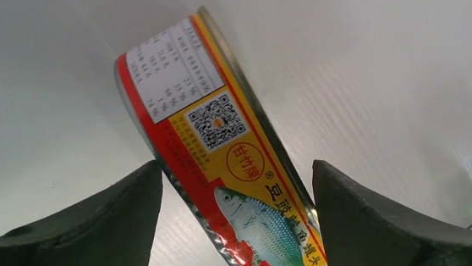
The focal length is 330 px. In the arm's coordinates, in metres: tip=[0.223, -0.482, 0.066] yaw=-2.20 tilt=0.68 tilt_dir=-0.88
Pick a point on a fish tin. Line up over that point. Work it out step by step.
Fish tin: at (194, 108)
Where the gripper would land: (236, 168)
Gap right in the picture ≈ -0.019 m
Gap up in the picture ≈ 0.032 m
Picture right, in the arm's axes = (cos(yaw), sin(yaw)) = (cos(-2.20), sin(-2.20)) = (-0.589, -0.808)
Picture up, in the arm's axes = (-sin(yaw), cos(yaw)) = (0.808, -0.589)
Move = gap right · picture right + gap up · picture up = -0.019 · (-0.589, -0.808) + 0.032 · (0.808, -0.589) = (0.037, -0.003) m
Target = tip + move = (0.223, -0.482) + (0.037, -0.003) = (0.260, -0.485) m
Length of the move = √(0.037² + (-0.003)²) = 0.037 m
Lined up already (within 0.02 m)? 0.037 ≥ 0.02, so no
